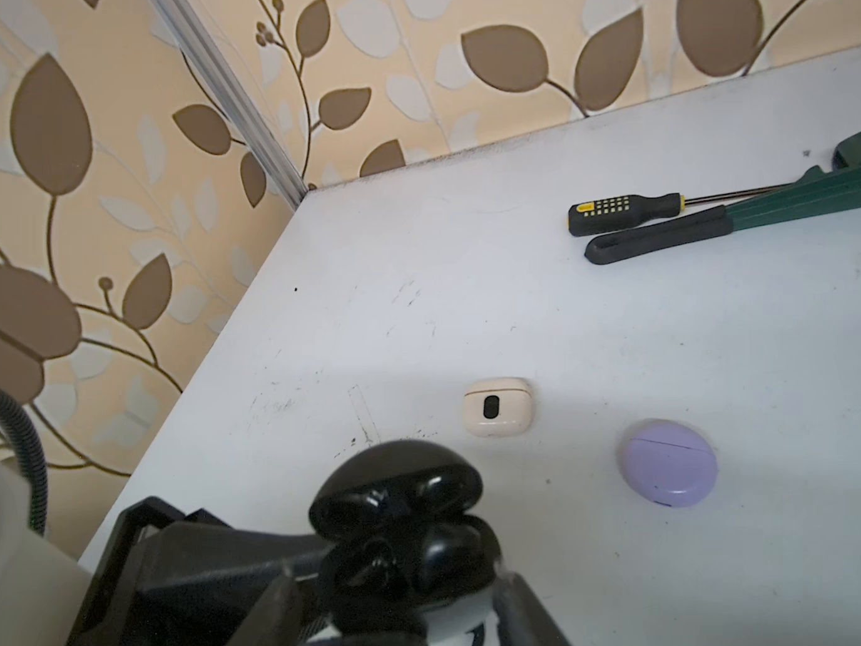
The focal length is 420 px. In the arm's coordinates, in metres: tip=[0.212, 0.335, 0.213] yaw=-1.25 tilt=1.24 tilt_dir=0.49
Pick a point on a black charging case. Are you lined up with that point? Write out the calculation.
Black charging case: at (402, 524)
Going straight down, the gripper lands at: (414, 611)
Gap right in the picture: about 0.000 m
Gap up in the picture: about 0.019 m
Picture right, in the arm's axes = (cos(yaw), sin(yaw)) = (cos(-1.25), sin(-1.25)) = (0.315, -0.949)
Picture up, in the arm's axes = (-sin(yaw), cos(yaw)) = (0.949, 0.315)
Move = gap right * picture right + gap up * picture up = 0.000 * (0.315, -0.949) + 0.019 * (0.949, 0.315) = (0.018, 0.006) m
Goal = tip + move = (0.212, 0.335) + (0.018, 0.006) = (0.230, 0.341) m
Length of the move = sqrt(0.018^2 + 0.006^2) = 0.019 m
Lined up (within 0.02 m)? 0.019 < 0.02, so yes
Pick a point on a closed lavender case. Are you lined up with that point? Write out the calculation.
Closed lavender case: at (668, 465)
Going straight down, the gripper lands at: (414, 611)
Gap right in the picture: about 0.095 m
Gap up in the picture: about 0.098 m
Picture right, in the arm's axes = (cos(yaw), sin(yaw)) = (cos(-1.25), sin(-1.25)) = (0.315, -0.949)
Picture up, in the arm's axes = (-sin(yaw), cos(yaw)) = (0.949, 0.315)
Move = gap right * picture right + gap up * picture up = 0.095 * (0.315, -0.949) + 0.098 * (0.949, 0.315) = (0.123, -0.059) m
Goal = tip + move = (0.212, 0.335) + (0.123, -0.059) = (0.335, 0.276) m
Length of the move = sqrt(0.123^2 + (-0.059)^2) = 0.136 m
Lined up (within 0.02 m)? 0.136 >= 0.02, so no
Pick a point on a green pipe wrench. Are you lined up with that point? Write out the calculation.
Green pipe wrench: at (821, 189)
Going straight down, the gripper lands at: (414, 611)
Gap right in the picture: about 0.267 m
Gap up in the picture: about 0.270 m
Picture right, in the arm's axes = (cos(yaw), sin(yaw)) = (cos(-1.25), sin(-1.25)) = (0.315, -0.949)
Picture up, in the arm's axes = (-sin(yaw), cos(yaw)) = (0.949, 0.315)
Move = gap right * picture right + gap up * picture up = 0.267 * (0.315, -0.949) + 0.270 * (0.949, 0.315) = (0.340, -0.168) m
Goal = tip + move = (0.212, 0.335) + (0.340, -0.168) = (0.552, 0.167) m
Length of the move = sqrt(0.340^2 + (-0.168)^2) = 0.379 m
Lined up (within 0.02 m)? 0.379 >= 0.02, so no
